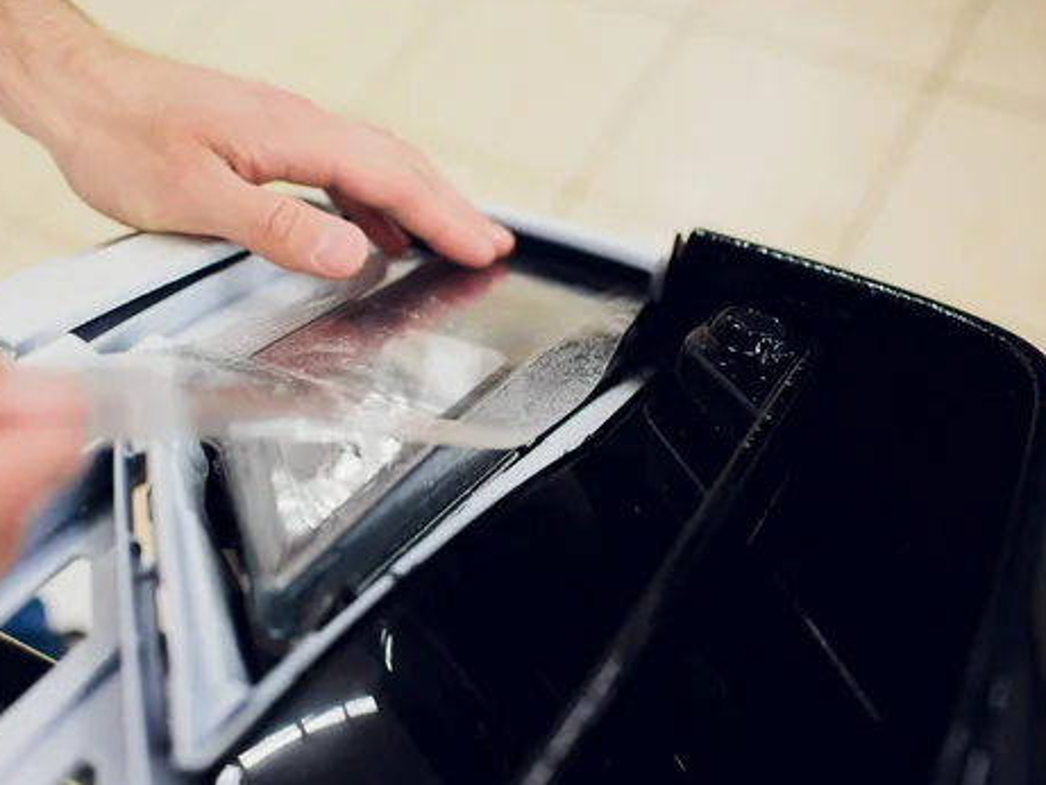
> Depth of the transparent protective film at (361, 407) from the viewer?
A. 5531 millimetres
B. 2558 millimetres
C. 547 millimetres
D. 1183 millimetres
C. 547 millimetres
